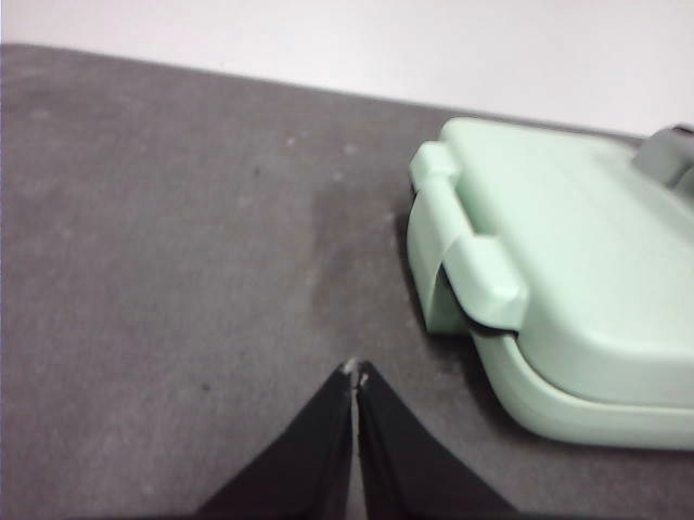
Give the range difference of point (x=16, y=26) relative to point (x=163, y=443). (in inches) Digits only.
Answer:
15.2
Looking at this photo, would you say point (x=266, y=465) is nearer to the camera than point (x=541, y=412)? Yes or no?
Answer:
Yes.
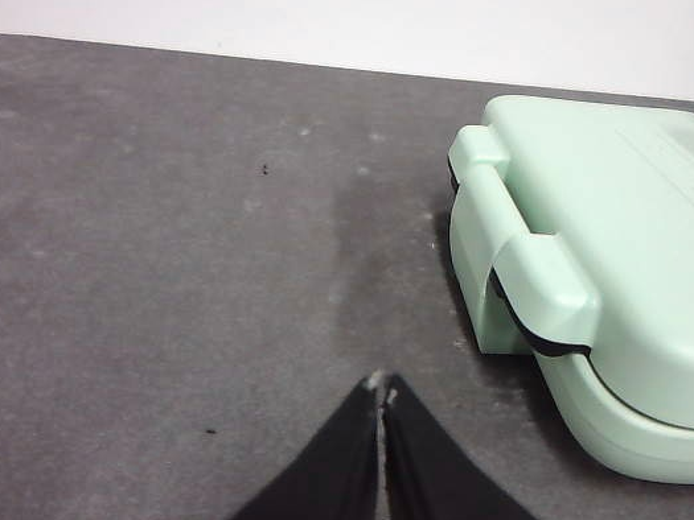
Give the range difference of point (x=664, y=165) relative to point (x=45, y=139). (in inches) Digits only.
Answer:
-5.9
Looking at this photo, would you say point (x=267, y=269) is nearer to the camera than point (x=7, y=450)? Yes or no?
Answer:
No.
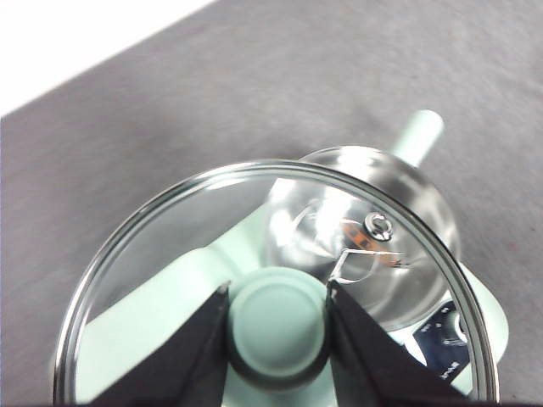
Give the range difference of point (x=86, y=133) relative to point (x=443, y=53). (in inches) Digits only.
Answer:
-3.4
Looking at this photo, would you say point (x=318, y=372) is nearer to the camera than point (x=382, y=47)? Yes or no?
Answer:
Yes.
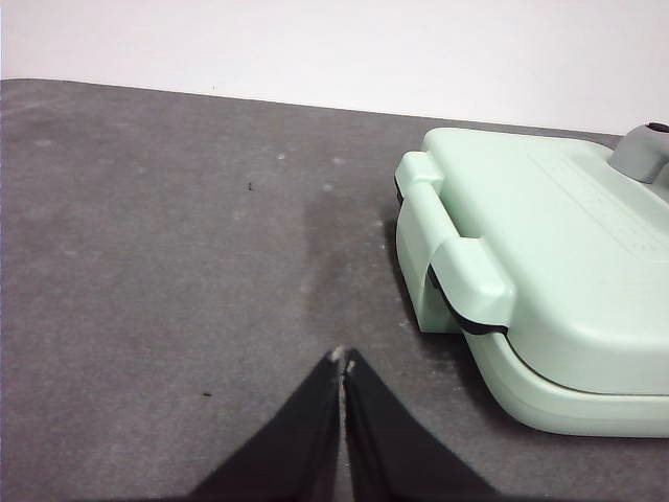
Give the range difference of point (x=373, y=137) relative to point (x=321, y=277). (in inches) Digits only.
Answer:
10.3
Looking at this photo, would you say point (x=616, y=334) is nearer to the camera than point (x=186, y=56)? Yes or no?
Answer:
Yes.
